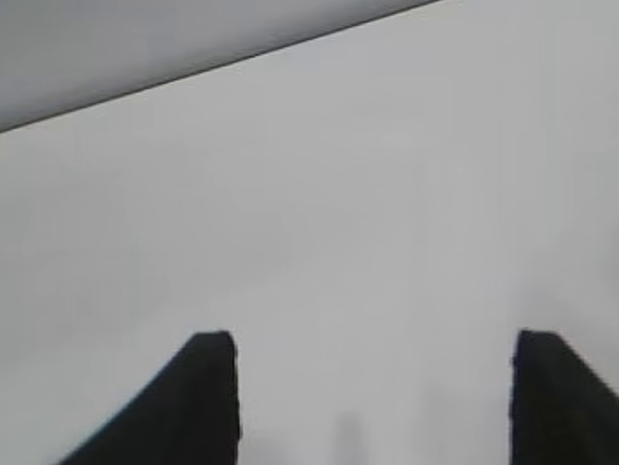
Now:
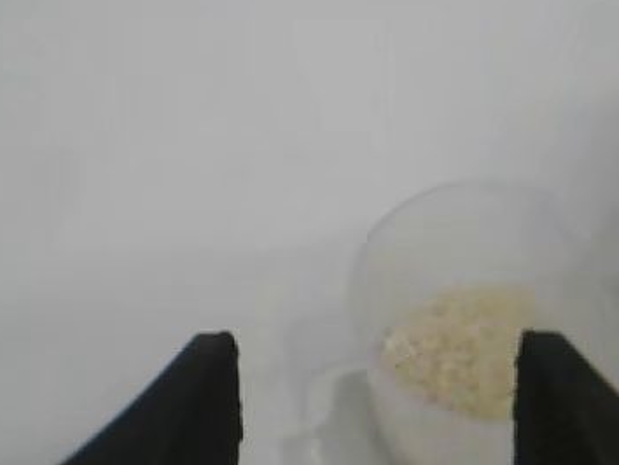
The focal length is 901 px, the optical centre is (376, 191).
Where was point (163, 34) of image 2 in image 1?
out of view
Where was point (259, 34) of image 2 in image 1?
[106, 367]
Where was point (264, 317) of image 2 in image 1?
out of view
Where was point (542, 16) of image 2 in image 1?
[462, 331]
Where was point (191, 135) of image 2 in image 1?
out of view
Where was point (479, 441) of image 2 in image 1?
out of view
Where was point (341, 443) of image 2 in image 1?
out of view
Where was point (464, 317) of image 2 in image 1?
out of view
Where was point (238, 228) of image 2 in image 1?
out of view
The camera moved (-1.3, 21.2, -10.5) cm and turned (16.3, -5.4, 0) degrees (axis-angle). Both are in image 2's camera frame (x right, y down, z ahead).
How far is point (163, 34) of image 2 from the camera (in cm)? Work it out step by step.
Same point in image 1: out of view, so can't triangulate
Depth by eye ≈ 39.1 cm
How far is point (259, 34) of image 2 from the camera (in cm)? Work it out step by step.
Same point in image 1: (106, 367)
Lens distortion: small
Without the rotation = (106, 367) rotated by (-16.3, 5.4, 0) degrees = (174, 649)
Disparity in y = 649 - 34 = 615 px
Pixels from centre = 649 - 191 = 458 px
Depth = (focal length · move down - pixels from centre · move ahead) / disparity = (901 · 21.2 - 458 · (-10.5)) / 615 = (19101.2 - (-4809)) / 615 = 23910.2 / 615 = 38.9 cm
